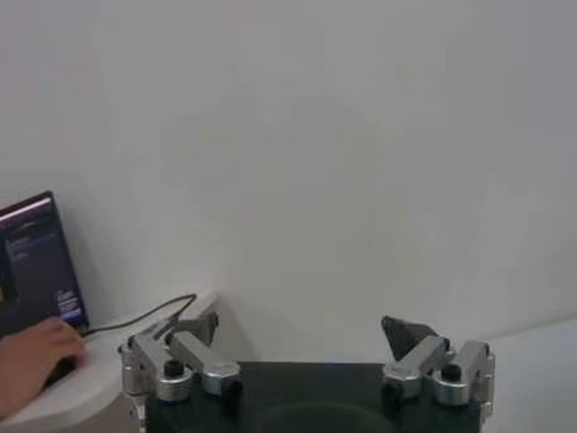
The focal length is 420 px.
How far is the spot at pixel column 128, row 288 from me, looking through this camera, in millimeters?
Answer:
735 mm
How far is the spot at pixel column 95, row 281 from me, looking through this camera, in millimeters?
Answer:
746 mm
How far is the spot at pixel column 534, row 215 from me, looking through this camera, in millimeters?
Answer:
604 mm
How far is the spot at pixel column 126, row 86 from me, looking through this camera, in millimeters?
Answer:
682 mm
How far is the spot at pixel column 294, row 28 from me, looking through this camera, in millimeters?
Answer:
624 mm
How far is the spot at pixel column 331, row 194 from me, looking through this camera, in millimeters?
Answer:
650 mm
